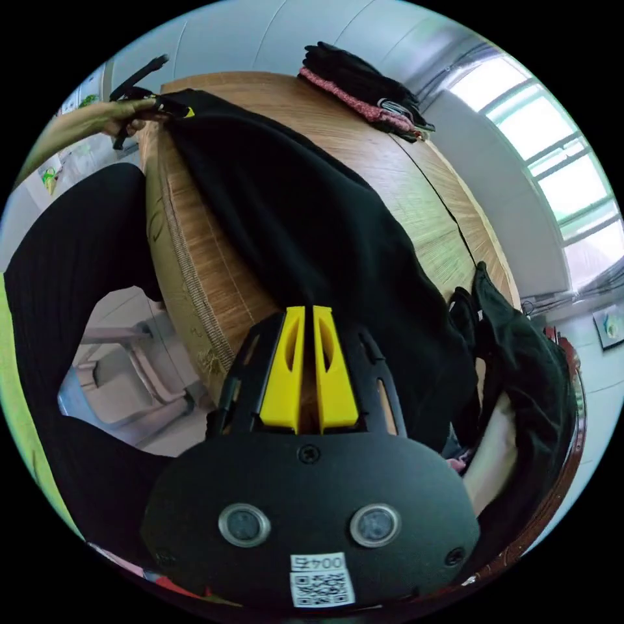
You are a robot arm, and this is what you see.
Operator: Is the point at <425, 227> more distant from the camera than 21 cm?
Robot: Yes
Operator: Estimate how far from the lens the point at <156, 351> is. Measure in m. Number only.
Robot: 0.529
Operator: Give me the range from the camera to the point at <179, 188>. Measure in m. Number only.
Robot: 0.171
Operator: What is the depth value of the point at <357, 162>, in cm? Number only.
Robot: 31.8
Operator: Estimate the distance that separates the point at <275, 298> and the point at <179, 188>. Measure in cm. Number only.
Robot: 21.7
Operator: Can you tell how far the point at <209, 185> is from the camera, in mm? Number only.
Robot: 178
